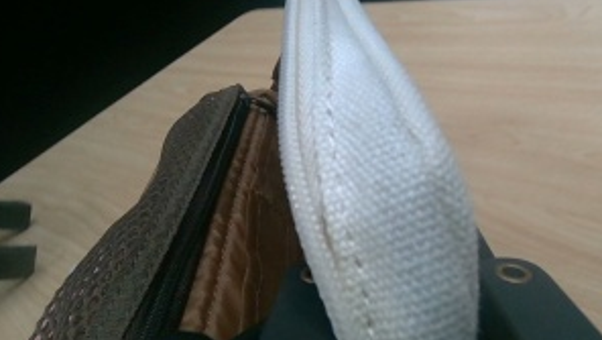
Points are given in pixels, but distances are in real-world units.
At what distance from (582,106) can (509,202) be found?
0.306 feet

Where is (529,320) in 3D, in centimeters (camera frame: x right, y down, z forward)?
(3.3, 2.2, 6.0)

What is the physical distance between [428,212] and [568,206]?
0.19 meters

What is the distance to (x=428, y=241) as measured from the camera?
63mm

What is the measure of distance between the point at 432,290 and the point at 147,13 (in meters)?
0.86

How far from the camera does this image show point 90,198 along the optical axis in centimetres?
40.3

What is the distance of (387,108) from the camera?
0.07m

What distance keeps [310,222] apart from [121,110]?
529 millimetres

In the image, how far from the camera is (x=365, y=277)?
6.2 cm

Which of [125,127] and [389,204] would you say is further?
[125,127]

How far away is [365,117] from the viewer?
0.232 feet

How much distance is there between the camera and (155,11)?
2.734 ft

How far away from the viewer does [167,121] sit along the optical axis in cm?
47.1

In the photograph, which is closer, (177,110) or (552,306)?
(552,306)

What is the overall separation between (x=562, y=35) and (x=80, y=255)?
1.323ft

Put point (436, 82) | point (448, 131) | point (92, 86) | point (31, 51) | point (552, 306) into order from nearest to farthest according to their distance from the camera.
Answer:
point (552, 306), point (448, 131), point (436, 82), point (31, 51), point (92, 86)

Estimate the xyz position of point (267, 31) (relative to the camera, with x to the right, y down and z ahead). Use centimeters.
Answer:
(-4.1, -17.9, 58.3)

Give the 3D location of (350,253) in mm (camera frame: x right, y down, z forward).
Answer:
(7, 12, 63)

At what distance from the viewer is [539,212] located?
21.4 cm

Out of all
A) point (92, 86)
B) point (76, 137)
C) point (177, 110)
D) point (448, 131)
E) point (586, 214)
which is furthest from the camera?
point (92, 86)

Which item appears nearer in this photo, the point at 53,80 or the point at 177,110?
the point at 177,110

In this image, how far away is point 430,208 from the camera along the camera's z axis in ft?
0.21
